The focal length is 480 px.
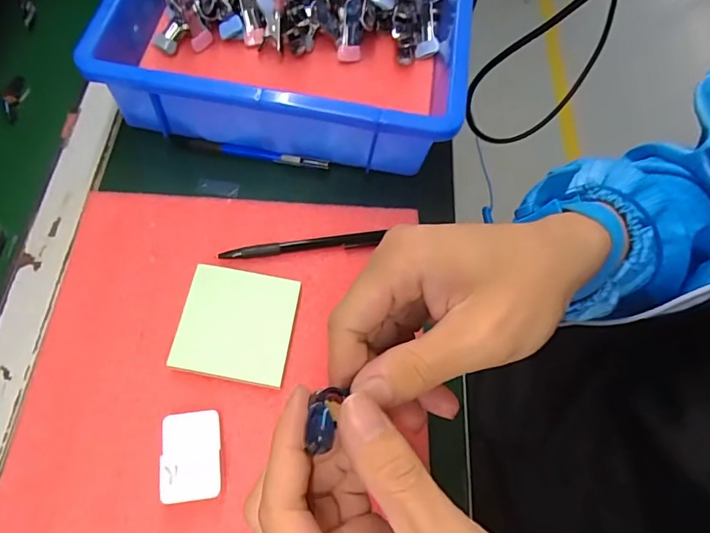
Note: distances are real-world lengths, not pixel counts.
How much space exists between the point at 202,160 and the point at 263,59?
0.402ft

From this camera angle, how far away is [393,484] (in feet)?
0.551

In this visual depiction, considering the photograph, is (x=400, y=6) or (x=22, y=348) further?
(x=400, y=6)

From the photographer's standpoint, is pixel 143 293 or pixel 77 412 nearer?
pixel 77 412

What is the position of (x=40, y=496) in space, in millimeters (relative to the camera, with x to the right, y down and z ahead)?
(-190, 139, 271)

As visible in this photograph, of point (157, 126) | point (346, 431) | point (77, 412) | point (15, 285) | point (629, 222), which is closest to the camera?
point (346, 431)

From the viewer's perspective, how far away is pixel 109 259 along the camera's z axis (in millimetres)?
343

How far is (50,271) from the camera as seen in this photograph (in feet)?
1.126

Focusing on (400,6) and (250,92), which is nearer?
(250,92)

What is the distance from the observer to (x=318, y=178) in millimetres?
414

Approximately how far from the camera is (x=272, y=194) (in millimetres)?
410

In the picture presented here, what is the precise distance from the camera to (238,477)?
295mm

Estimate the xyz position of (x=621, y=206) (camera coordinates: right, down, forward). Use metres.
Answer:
(0.138, -0.031, 0.265)

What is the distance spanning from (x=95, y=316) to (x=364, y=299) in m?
0.220

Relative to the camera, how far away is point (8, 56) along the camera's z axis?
0.630 m

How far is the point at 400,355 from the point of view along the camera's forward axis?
20.4 cm

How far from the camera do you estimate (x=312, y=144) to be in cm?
38.7

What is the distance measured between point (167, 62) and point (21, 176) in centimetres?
57.4

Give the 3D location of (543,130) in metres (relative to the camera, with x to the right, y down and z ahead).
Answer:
(0.202, -0.146, 0.538)

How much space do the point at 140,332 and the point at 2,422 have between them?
0.105 metres

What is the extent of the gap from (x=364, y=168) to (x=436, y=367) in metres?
0.246

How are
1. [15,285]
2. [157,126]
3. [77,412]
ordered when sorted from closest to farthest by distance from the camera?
[77,412] < [15,285] < [157,126]

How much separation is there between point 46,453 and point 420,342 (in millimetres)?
248
